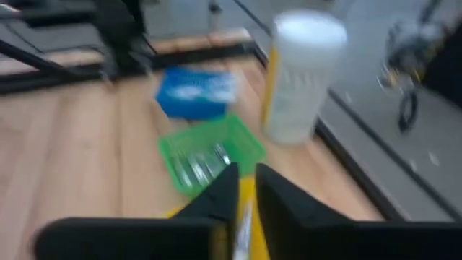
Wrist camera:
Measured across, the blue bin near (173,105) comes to 17 centimeters.
